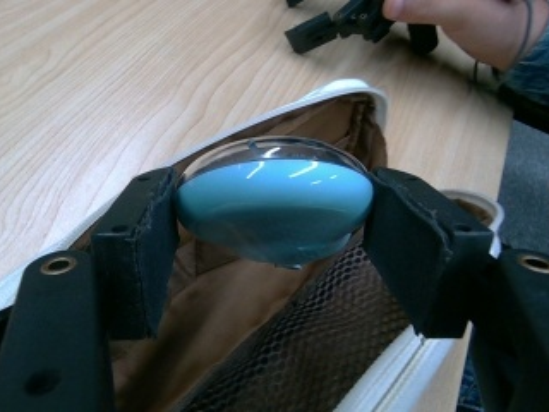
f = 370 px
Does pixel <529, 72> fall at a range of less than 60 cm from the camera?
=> yes
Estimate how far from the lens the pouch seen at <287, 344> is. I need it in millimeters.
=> 153 mm
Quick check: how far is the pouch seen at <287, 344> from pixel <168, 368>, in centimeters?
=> 7.0 cm
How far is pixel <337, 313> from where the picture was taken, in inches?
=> 6.5 in
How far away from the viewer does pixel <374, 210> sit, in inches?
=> 4.0 in
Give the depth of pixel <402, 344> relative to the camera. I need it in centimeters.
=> 11.3 cm
